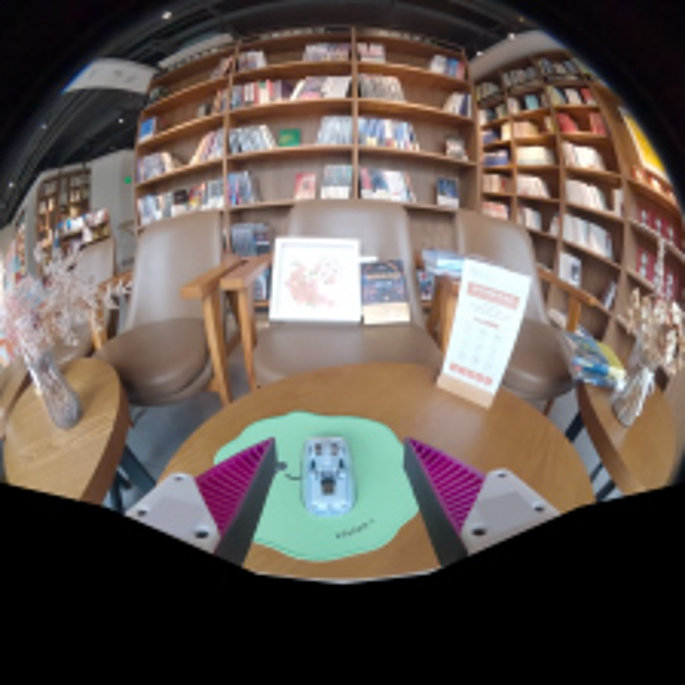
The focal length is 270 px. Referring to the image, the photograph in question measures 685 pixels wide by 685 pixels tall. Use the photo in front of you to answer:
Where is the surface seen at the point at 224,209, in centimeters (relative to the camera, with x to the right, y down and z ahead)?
(-83.1, -93.0, 158.8)

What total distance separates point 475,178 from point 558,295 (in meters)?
1.31

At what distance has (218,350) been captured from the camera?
2.458ft

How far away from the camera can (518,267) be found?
94.4cm

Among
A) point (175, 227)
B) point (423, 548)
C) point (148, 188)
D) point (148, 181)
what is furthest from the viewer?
point (148, 188)

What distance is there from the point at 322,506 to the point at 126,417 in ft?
1.37

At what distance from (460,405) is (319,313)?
1.905 ft

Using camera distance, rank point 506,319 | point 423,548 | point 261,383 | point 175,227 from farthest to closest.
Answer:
point 175,227, point 261,383, point 506,319, point 423,548

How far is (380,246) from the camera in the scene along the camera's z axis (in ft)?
3.06

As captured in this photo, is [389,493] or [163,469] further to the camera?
[163,469]

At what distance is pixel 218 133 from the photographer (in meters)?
1.26

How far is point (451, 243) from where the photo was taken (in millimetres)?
2016

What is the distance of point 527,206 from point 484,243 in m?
2.30

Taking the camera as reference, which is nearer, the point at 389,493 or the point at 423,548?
the point at 423,548

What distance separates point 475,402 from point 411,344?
373 mm

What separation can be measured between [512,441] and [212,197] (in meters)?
2.10

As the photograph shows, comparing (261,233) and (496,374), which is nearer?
(496,374)

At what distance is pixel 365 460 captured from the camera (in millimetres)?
313

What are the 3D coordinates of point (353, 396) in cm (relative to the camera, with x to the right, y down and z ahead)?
(1.7, 8.7, 42.1)

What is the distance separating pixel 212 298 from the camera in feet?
2.27

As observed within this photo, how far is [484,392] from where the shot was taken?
39.3 centimetres

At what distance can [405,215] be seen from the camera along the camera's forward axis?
914 millimetres

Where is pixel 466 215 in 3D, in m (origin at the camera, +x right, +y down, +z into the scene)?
(0.499, -0.509, 0.913)
